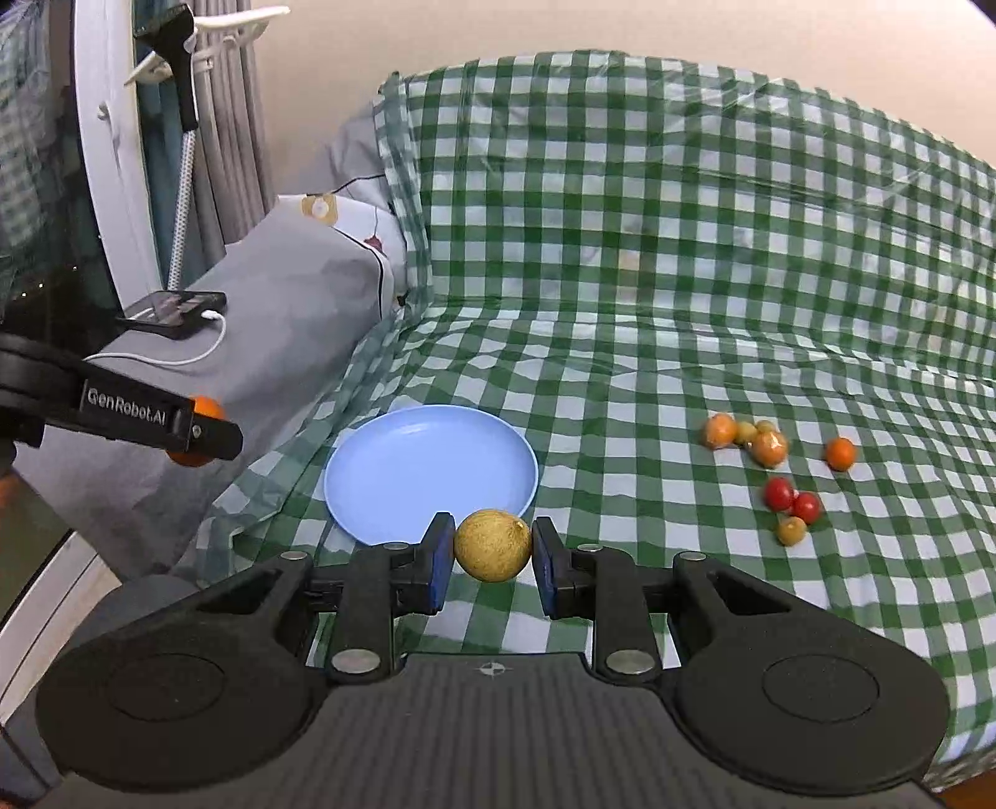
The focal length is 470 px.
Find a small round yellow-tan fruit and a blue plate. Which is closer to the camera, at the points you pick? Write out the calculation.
Small round yellow-tan fruit: at (492, 544), depth ≈ 12.3 cm
Blue plate: at (430, 466), depth ≈ 44.5 cm
Comparison: 12.3 < 44.5
Closer to the camera: small round yellow-tan fruit
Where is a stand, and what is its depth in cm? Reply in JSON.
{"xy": [185, 187], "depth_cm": 61.5}
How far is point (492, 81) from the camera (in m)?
0.595
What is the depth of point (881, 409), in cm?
48.2
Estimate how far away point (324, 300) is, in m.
0.529
